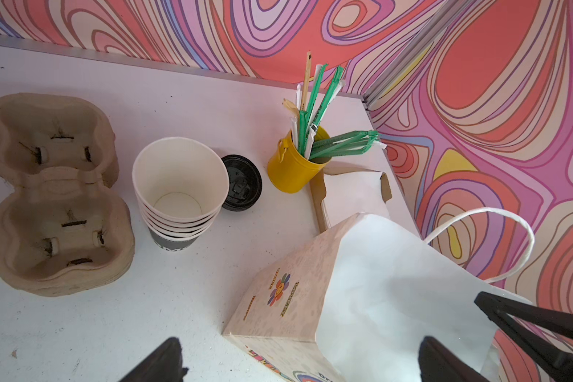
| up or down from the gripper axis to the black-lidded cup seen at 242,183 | down |
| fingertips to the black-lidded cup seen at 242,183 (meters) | 0.386 |
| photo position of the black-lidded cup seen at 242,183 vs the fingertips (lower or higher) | higher |
